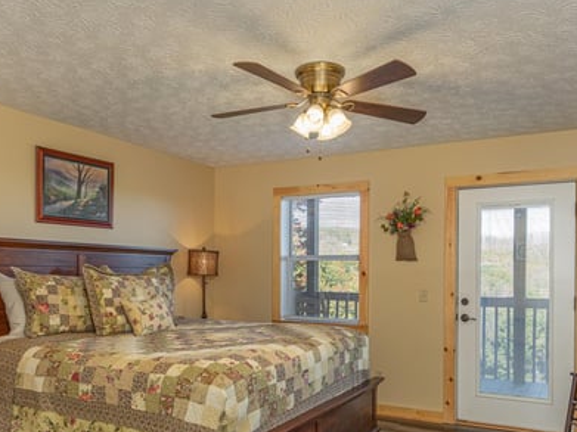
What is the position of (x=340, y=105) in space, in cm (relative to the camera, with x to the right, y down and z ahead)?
(27, -55, 285)

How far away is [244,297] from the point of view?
5694 millimetres

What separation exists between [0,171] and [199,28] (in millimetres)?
2083

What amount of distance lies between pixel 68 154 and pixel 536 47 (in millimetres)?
3364

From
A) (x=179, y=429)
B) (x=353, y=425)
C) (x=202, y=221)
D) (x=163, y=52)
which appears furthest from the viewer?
(x=202, y=221)

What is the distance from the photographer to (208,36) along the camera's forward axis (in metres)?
2.77

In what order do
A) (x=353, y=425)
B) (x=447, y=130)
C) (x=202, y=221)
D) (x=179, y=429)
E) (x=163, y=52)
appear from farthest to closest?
(x=202, y=221)
(x=447, y=130)
(x=353, y=425)
(x=163, y=52)
(x=179, y=429)

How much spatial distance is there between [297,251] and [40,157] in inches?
99.7

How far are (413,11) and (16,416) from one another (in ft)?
9.39

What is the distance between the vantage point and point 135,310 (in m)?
3.61

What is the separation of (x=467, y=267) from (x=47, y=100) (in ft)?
11.4

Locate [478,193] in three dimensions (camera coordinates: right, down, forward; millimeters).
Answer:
(1647, -173, 4624)

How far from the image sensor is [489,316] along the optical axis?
4.47 metres

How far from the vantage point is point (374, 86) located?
8.29ft

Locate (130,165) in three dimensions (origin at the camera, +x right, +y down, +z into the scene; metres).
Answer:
(-1.39, -0.42, 4.92)

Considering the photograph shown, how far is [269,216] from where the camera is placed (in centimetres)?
566

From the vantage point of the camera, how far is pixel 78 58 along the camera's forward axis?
308 centimetres

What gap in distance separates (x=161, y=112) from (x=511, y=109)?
8.10ft

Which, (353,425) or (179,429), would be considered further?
(353,425)

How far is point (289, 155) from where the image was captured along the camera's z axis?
17.6 ft

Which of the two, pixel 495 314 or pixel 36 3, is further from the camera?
pixel 495 314

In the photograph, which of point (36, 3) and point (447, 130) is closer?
point (36, 3)

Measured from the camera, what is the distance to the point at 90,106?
3.92 m
